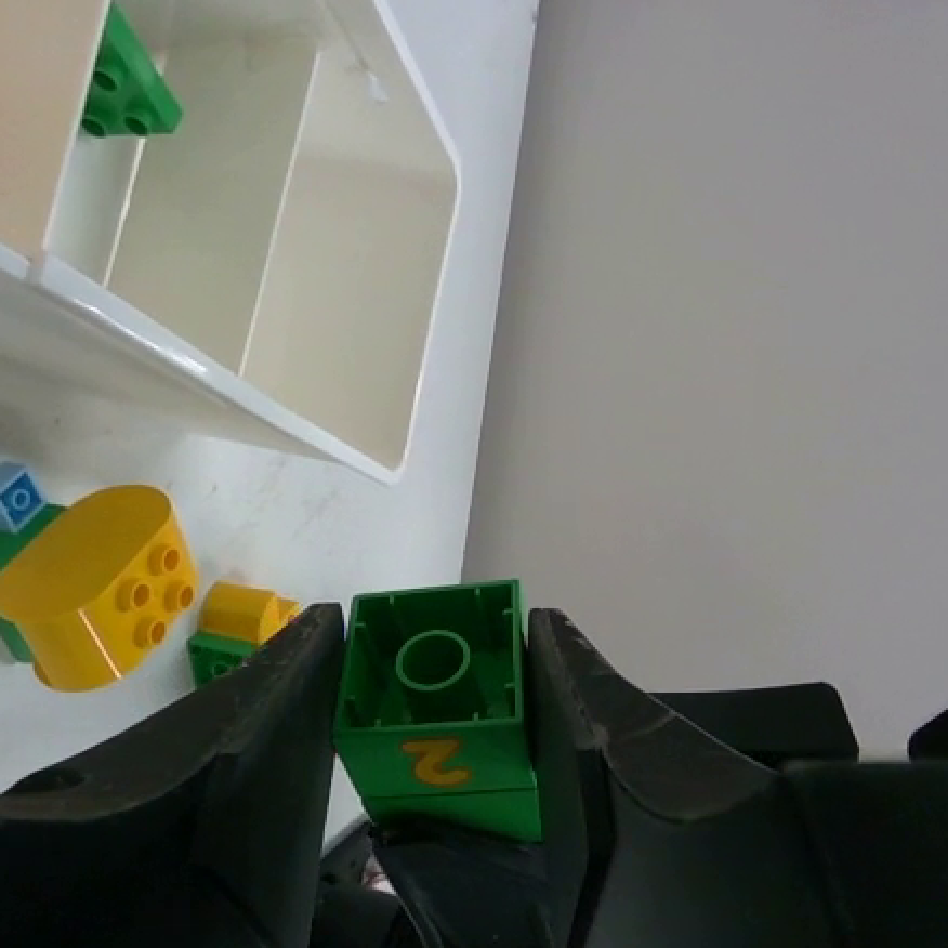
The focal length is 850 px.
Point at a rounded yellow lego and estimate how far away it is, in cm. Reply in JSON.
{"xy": [98, 585], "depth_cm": 24.2}
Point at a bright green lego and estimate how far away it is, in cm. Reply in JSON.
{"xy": [133, 102], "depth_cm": 25.5}
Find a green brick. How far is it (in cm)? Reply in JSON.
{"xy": [507, 812], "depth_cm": 15.1}
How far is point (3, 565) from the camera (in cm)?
25.5
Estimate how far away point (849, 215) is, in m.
0.712
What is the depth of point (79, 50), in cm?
19.3
